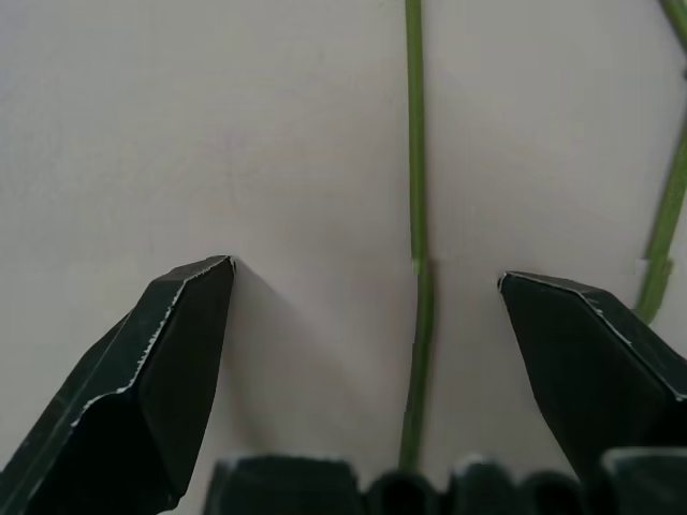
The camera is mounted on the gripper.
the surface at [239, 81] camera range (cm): 11
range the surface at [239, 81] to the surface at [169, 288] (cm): 6
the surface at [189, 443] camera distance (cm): 7
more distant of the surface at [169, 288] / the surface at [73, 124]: surface at [73, 124]
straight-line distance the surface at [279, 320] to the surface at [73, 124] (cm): 7
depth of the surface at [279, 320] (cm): 10
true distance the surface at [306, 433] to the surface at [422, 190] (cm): 6
